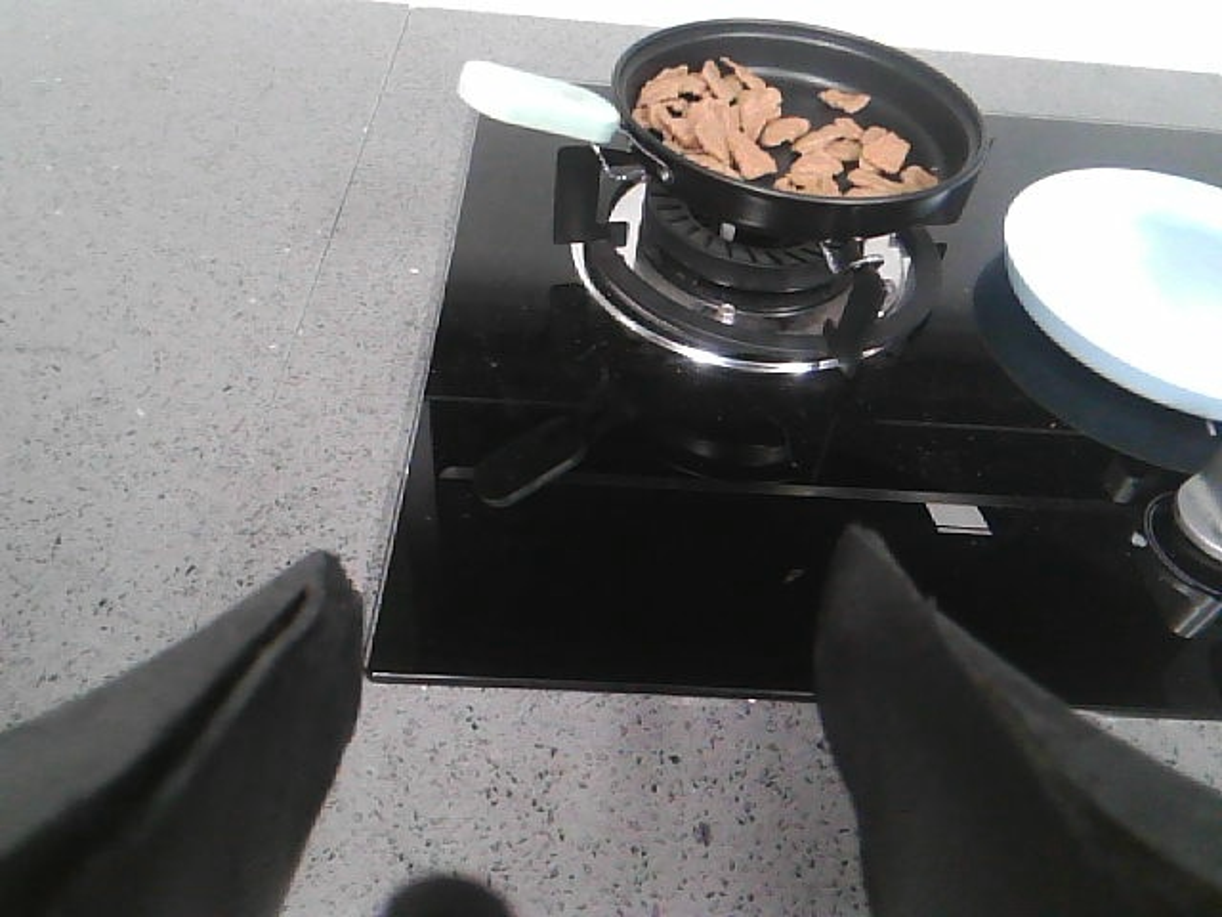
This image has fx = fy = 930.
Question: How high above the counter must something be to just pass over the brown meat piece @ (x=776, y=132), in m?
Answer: 0.07

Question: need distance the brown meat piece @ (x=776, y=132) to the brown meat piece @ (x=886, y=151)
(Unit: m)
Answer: 0.05

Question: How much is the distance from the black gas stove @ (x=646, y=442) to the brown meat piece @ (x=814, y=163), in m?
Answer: 0.15

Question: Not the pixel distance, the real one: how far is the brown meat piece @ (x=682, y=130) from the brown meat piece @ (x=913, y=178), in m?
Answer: 0.10

